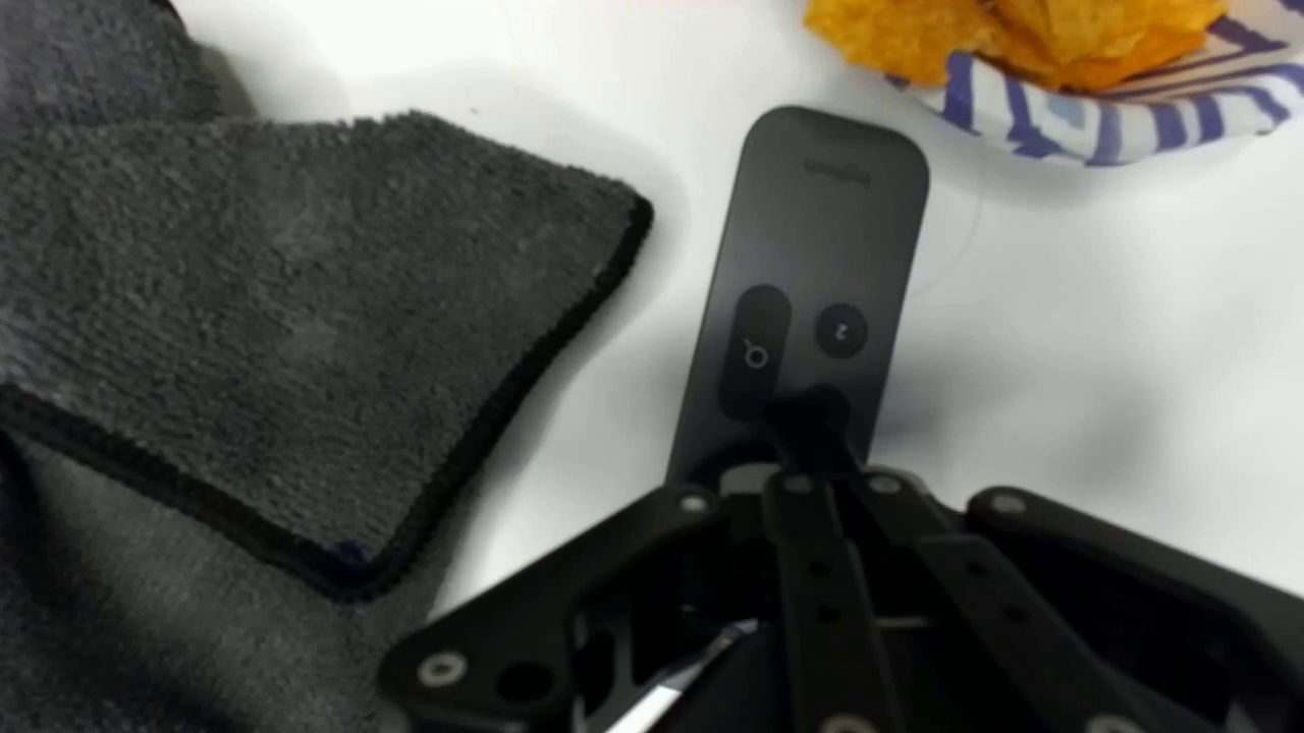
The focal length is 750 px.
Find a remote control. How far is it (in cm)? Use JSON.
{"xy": [820, 229], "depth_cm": 18.1}
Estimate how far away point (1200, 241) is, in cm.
19.0
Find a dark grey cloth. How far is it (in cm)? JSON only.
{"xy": [307, 275], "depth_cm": 13.6}
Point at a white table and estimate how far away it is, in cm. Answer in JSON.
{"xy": [1121, 326], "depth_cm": 18.9}
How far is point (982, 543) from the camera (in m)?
0.103
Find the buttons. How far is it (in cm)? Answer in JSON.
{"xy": [841, 333], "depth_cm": 18.2}
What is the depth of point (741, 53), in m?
0.181
